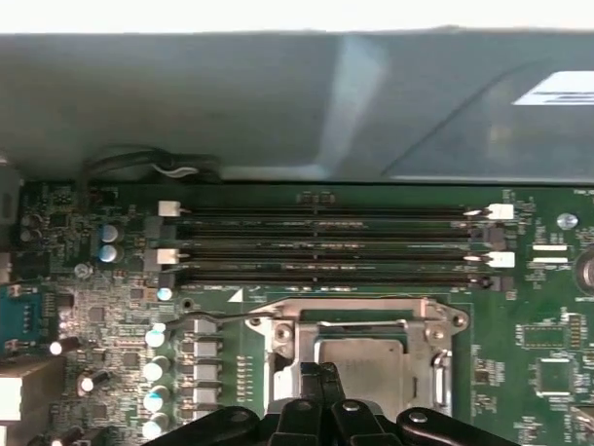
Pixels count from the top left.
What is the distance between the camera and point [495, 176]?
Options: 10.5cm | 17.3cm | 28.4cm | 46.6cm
17.3cm
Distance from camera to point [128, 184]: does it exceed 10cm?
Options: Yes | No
Yes
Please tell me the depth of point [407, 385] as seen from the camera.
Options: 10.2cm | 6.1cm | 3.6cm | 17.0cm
17.0cm
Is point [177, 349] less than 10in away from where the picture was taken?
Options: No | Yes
Yes
